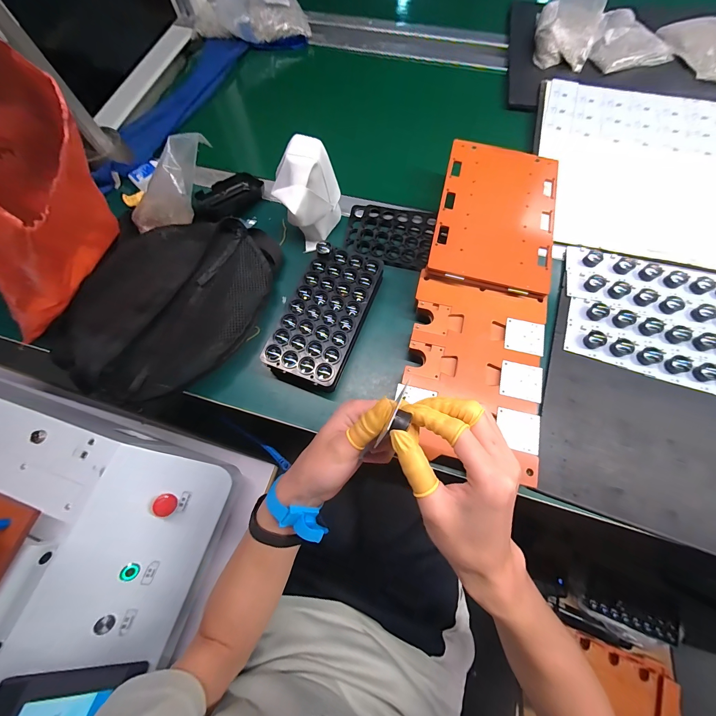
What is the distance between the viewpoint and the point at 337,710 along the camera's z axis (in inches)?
13.14

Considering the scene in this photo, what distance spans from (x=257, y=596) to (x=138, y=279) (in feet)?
1.379

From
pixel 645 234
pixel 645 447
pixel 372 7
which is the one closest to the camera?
pixel 645 447

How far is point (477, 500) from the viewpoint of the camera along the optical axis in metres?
0.199

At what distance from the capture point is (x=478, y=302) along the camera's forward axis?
0.399 meters

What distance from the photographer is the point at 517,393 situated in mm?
359

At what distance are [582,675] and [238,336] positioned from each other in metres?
0.486

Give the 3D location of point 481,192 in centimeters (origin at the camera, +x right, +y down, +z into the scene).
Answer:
(17.7, -23.7, 43.1)

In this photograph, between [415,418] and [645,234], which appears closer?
[415,418]

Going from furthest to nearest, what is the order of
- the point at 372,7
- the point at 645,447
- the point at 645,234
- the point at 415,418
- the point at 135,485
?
the point at 372,7 > the point at 645,234 > the point at 135,485 > the point at 645,447 > the point at 415,418

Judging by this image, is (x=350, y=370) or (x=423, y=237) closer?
(x=350, y=370)

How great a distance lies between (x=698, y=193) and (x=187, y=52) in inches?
41.52

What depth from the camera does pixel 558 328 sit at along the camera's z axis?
0.414m

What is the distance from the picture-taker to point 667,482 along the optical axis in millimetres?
349

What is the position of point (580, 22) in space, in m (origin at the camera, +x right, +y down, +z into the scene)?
(0.420, -0.633, 0.567)

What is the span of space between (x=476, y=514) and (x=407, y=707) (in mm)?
346

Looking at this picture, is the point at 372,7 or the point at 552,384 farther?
the point at 372,7

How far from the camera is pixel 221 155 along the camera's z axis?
0.955 m

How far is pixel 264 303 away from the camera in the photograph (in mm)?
425

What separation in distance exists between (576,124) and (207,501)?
0.891 meters

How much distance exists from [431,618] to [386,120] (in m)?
1.031

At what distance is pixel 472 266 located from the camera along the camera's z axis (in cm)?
39.7

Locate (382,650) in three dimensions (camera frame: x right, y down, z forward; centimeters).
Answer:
(3.1, 37.2, 38.2)
